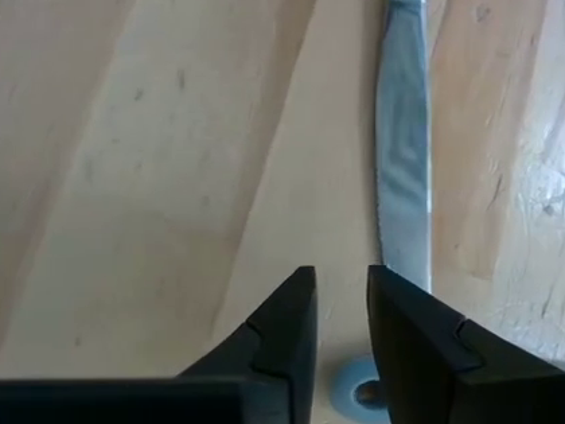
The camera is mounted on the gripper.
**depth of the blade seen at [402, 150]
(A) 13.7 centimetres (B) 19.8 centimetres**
(A)

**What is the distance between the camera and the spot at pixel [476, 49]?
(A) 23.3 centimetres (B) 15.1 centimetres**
(B)

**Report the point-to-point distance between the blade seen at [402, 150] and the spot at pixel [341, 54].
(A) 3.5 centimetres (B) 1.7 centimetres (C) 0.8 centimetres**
(A)

